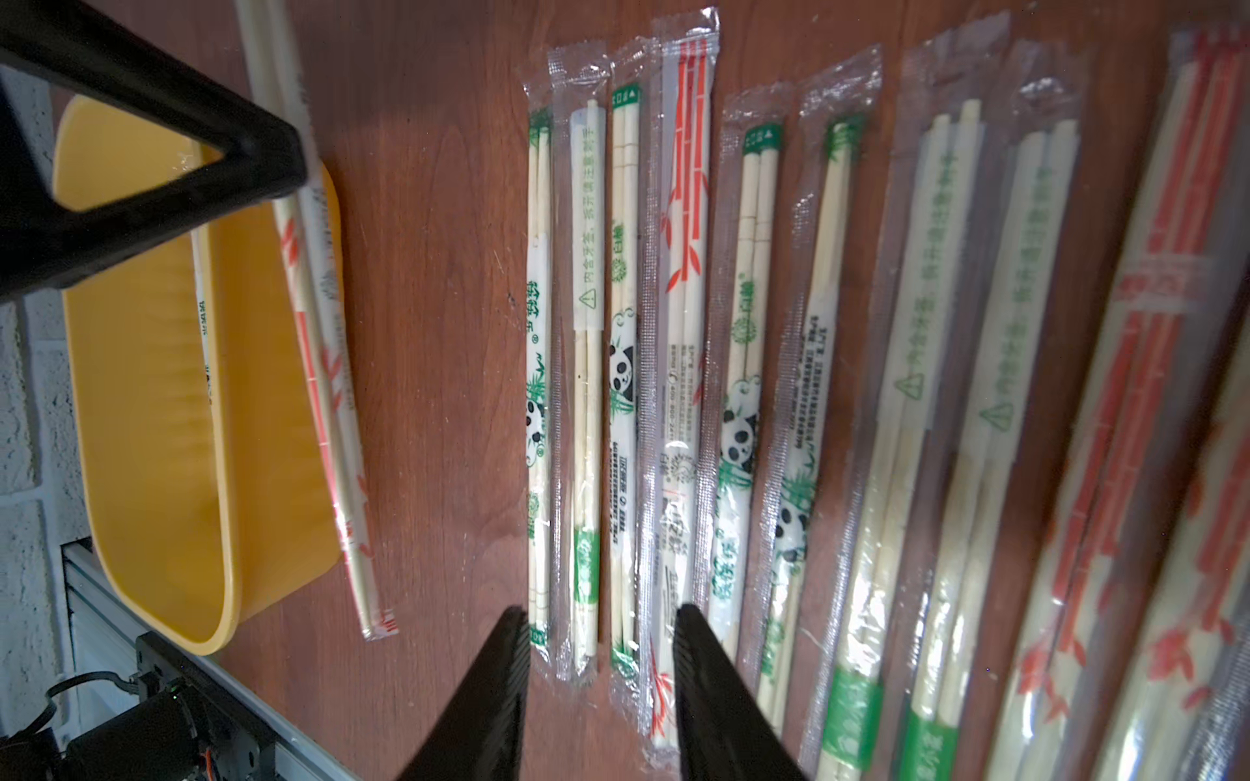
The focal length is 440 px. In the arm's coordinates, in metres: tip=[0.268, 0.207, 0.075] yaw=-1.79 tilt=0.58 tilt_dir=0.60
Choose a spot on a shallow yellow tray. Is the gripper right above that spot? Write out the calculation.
Shallow yellow tray: pixel (197, 500)
Where the gripper would land: (689, 533)
Error right in the image ~ -0.324 m
Error up in the image ~ -0.034 m (as if seen from straight overhead; perspective puts the point's pixel above the landing spot)
Image right, in the arm's axes = (cos(yaw), sin(yaw)) = (cos(-1.79), sin(-1.79)) = (-0.217, -0.976)
Image up, in the arm's axes = (-sin(yaw), cos(yaw)) = (0.976, -0.217)
Move = error right * image right + error up * image up = -0.324 * (-0.217, -0.976) + (-0.034) * (0.976, -0.217) = (0.037, 0.324) m
Target = tip + move = (0.268, 0.207) + (0.037, 0.324) = (0.305, 0.531) m
Distance to move = sqrt(0.037**2 + 0.324**2) = 0.326 m
Lined up (within 0.02 m)? 0.326 >= 0.02, so no
